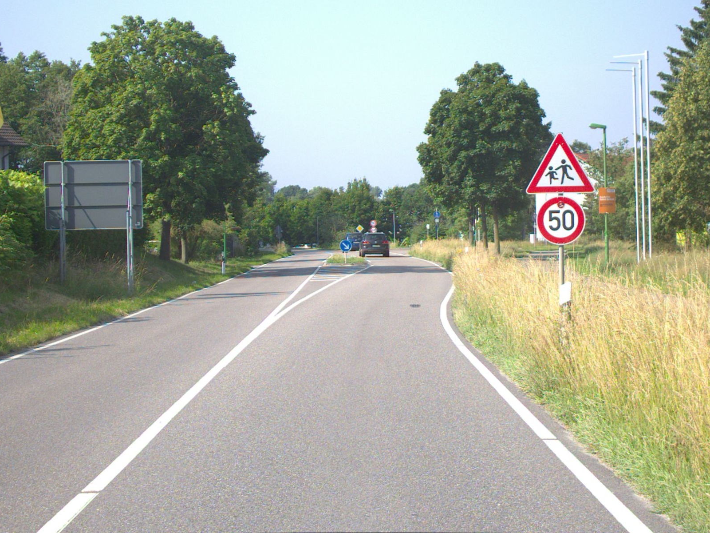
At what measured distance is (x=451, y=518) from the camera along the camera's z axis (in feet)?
27.1

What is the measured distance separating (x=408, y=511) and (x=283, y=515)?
27.5 inches

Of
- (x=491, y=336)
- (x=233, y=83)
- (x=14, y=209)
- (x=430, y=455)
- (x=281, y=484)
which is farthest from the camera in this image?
(x=233, y=83)

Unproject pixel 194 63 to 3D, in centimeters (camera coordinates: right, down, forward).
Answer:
(-652, -816, 6164)

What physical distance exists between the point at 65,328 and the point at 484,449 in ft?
49.9

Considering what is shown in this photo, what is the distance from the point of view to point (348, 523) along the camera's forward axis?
8057 millimetres

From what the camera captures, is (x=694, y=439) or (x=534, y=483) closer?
(x=694, y=439)

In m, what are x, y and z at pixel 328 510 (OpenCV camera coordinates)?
(-0.15, 1.35, 8.46)

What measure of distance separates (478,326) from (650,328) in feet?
39.7

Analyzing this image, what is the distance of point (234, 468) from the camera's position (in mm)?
9988

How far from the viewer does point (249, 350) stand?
1962 cm

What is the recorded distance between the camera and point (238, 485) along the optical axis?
9.33 metres

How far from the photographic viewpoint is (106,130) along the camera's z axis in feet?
197

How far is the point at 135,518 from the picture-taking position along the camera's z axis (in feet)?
26.9

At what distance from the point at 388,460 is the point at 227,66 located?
52862 mm

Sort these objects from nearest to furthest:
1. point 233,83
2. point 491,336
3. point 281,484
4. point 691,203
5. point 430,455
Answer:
1. point 281,484
2. point 430,455
3. point 491,336
4. point 691,203
5. point 233,83

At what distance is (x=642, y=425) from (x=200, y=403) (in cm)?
490

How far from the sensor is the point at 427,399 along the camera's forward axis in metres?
14.2

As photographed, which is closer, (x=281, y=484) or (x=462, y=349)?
(x=281, y=484)

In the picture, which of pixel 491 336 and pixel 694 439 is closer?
pixel 694 439

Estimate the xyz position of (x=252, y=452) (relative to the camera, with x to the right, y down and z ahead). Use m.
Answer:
(-0.73, 1.30, 10.73)

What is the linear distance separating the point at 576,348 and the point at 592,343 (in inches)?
8.6

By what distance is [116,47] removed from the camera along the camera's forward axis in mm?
64088
